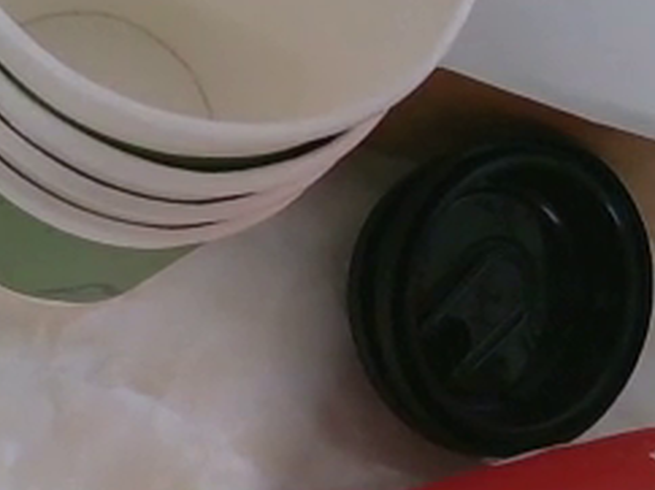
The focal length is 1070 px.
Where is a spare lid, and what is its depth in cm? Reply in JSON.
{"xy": [502, 285], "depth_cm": 31.1}
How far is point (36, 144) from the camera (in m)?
0.17
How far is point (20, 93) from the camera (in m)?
0.16
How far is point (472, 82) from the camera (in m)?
0.28
